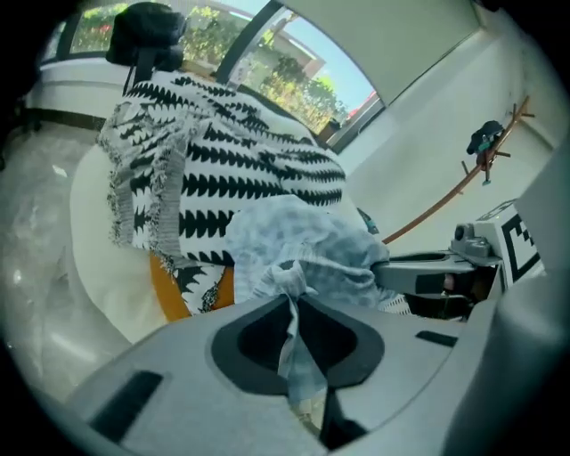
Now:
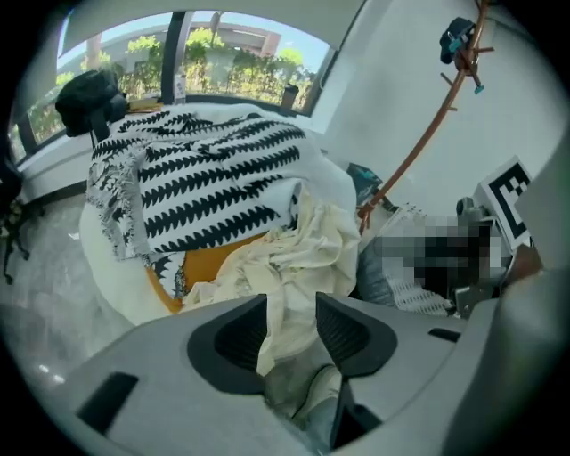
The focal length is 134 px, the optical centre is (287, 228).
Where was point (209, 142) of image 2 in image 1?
[274, 153]
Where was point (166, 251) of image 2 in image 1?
[203, 261]
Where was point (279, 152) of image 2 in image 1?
[329, 191]
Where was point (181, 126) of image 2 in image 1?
[243, 116]
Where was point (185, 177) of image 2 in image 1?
[245, 180]
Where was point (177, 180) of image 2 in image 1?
[236, 179]
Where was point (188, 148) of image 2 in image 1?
[248, 145]
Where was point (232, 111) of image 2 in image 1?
[287, 125]
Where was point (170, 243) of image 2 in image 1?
[212, 253]
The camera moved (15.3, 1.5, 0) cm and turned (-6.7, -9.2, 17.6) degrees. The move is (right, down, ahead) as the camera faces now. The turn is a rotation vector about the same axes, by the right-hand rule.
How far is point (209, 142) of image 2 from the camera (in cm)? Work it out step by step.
Same point in image 1: (274, 153)
Lens distortion: too large to triangulate
Estimated depth: about 28.8 cm
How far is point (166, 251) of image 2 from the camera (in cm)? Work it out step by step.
Same point in image 1: (203, 261)
Lens distortion: too large to triangulate
Estimated depth: about 20.4 cm
